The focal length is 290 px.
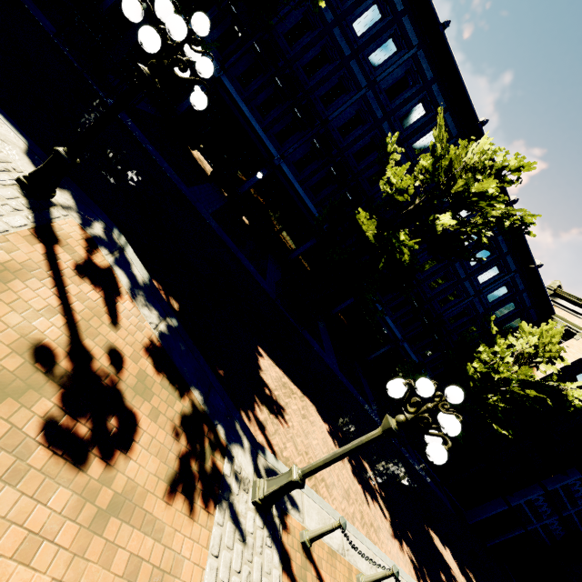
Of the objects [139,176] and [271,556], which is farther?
[139,176]

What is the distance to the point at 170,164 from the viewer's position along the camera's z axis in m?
11.5

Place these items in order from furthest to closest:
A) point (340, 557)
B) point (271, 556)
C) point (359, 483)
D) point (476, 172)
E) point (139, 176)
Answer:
point (476, 172), point (359, 483), point (139, 176), point (340, 557), point (271, 556)

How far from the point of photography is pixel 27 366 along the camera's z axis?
3.16 m

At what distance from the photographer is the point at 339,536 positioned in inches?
247

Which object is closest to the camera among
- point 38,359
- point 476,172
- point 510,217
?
point 38,359

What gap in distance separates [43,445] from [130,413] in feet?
3.40

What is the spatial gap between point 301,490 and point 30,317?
5716mm

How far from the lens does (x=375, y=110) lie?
15.7 meters

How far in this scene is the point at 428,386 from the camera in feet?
13.2

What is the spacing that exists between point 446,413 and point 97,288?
18.2 ft

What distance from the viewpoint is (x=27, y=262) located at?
3873 mm

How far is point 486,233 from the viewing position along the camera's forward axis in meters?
12.9

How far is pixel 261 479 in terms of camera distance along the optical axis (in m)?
4.97

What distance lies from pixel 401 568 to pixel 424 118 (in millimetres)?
19415

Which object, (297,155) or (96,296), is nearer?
(96,296)

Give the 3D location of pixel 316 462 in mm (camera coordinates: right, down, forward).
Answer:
(415, 2745, 4660)

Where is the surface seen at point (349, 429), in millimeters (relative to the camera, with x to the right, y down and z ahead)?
(2327, 5503, 11547)

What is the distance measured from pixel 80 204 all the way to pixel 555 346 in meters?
19.2

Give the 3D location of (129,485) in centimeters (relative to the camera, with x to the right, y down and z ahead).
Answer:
(-185, 222, 333)

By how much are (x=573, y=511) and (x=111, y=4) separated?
44332 millimetres

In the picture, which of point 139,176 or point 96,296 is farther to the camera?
point 139,176

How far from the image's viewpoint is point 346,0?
14.0 meters
